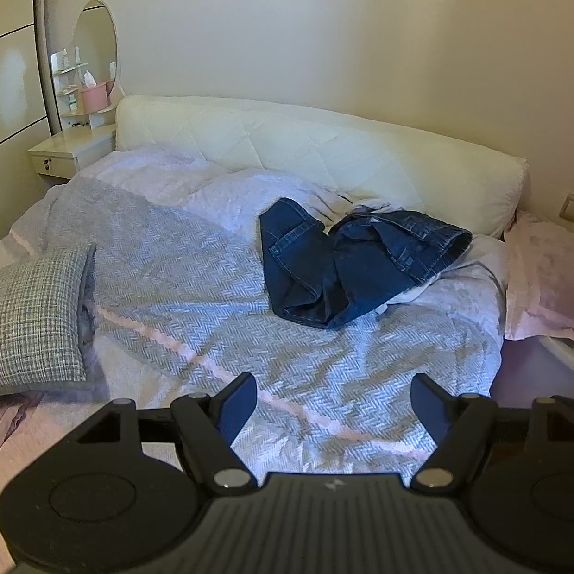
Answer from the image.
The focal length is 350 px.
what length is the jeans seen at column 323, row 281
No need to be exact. Around 35 centimetres.
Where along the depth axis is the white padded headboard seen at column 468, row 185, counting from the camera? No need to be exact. Around 79 centimetres.
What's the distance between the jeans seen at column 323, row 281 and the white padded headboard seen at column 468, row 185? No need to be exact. Around 45 centimetres.
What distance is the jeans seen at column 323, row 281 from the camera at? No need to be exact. Around 66 centimetres.
